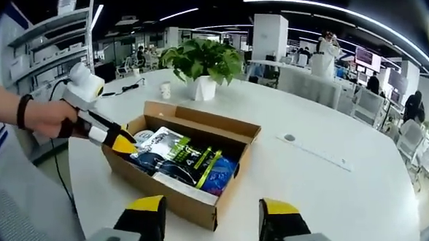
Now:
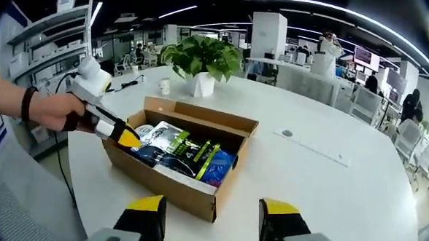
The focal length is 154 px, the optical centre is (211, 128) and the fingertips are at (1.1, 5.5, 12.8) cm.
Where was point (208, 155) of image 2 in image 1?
[209, 162]
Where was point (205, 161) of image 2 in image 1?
[206, 168]
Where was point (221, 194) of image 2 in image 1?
[222, 202]
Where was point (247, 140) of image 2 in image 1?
[249, 146]
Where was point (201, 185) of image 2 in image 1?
[201, 194]
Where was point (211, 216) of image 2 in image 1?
[212, 225]
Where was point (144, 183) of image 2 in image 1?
[144, 190]
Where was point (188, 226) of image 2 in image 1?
[188, 233]
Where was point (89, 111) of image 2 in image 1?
[81, 118]
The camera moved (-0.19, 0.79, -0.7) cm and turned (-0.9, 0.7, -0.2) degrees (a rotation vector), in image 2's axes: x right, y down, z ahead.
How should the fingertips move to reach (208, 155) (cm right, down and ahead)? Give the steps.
Same point in image 1: (209, 162)
Lens distortion: small
With the camera's turn undone = (209, 162) rotated by (0.9, -0.7, 0.2) degrees = (207, 159)
Disparity in y = 159 - 155 = 4 px, too small to triangulate
Depth: about 29.6 cm
Right of the camera: about -0.6 cm
Down from the camera: about 5.4 cm
From the fingertips = (right, down, depth) - fingertips = (-0.6, 5.4, 29.6) - (1.1, 5.5, 12.8) = (-1.7, -0.1, 16.8) cm
If I closed now, would that point be between the fingertips? no
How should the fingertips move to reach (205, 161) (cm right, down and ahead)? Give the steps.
Same point in image 1: (206, 168)
Lens distortion: small
With the camera's turn undone = (206, 168) rotated by (0.9, -0.7, 0.2) degrees = (204, 165)
Disparity in y = 165 - 161 = 4 px, too small to triangulate
Depth: about 28.5 cm
Right of the camera: about -1.2 cm
Down from the camera: about 6.3 cm
From the fingertips = (right, down, depth) - fingertips = (-1.2, 6.3, 28.5) - (1.1, 5.5, 12.8) = (-2.3, 0.8, 15.7) cm
If I closed now, would that point be between the fingertips? no
